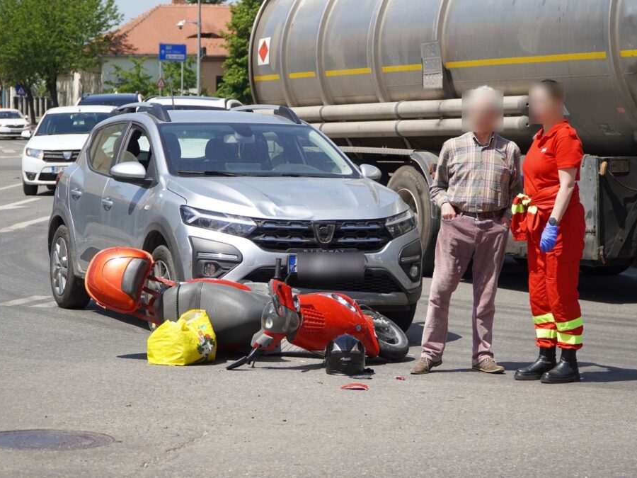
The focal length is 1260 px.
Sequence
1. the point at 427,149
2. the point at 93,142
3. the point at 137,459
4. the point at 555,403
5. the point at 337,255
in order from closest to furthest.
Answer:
the point at 137,459
the point at 555,403
the point at 337,255
the point at 93,142
the point at 427,149

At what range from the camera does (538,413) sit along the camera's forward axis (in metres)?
6.47

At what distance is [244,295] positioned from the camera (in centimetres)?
811

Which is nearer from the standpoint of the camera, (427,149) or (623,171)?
(623,171)

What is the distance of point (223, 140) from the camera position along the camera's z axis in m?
9.61

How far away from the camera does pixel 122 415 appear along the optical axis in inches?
248

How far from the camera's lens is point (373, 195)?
9.02 meters

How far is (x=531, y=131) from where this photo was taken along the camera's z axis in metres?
11.9

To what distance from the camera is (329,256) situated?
27.5 feet

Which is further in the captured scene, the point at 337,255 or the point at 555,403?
the point at 337,255

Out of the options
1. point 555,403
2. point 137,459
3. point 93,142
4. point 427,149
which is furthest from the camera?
point 427,149

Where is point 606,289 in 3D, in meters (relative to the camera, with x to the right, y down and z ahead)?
(3.01, 0.53, 13.12)

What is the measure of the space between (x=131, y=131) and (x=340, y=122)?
18.7 feet

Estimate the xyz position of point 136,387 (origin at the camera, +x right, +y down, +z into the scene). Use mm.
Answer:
(-1011, 828, 7075)

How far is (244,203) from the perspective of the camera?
846 centimetres

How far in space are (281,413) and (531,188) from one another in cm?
215

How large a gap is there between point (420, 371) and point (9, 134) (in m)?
64.4

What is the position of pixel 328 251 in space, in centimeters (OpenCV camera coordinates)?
(7, 8, 843)

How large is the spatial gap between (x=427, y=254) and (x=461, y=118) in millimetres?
1536

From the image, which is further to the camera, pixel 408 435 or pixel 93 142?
pixel 93 142

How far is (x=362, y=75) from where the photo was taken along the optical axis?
47.9 ft

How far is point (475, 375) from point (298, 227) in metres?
1.57

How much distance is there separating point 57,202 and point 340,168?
2.74 meters
